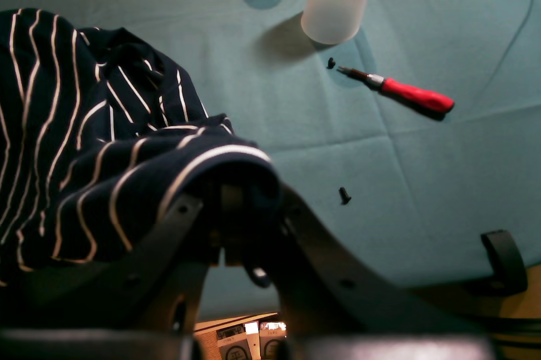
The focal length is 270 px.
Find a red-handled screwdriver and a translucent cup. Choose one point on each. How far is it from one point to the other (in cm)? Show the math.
Red-handled screwdriver: at (415, 95), depth ~ 33.7 cm
Translucent cup: at (332, 20), depth ~ 36.3 cm
Gap in the image plane ~ 14.3 cm
Depth gap = 36.3 - 33.7 = 2.6 cm
Total distance = sqrt(gap in the image plane**2 + depth gap**2) = sqrt(14.3**2 + 2.6**2) = 14.5 cm
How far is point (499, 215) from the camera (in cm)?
29.5
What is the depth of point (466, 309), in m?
0.278
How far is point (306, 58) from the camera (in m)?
0.381
